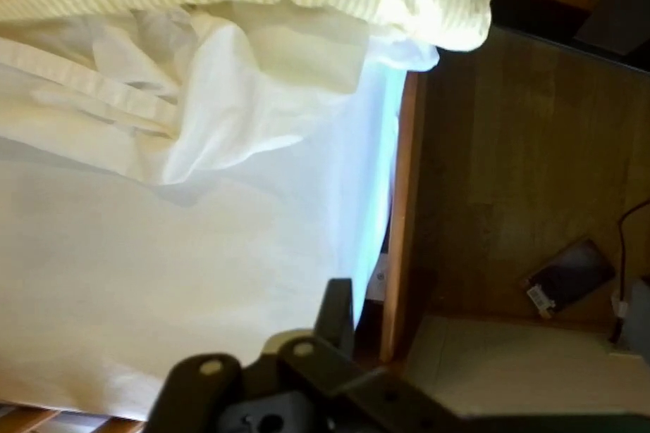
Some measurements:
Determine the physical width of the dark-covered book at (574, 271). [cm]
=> Around 11.7cm.
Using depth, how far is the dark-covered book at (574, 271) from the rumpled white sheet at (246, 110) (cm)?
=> Around 96.1cm.
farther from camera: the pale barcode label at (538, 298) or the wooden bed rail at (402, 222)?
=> The pale barcode label.
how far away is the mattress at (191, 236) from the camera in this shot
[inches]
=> Around 17.2in.
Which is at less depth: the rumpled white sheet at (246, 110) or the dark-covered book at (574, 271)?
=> The rumpled white sheet.
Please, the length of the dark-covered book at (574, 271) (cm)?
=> Around 19.4cm.
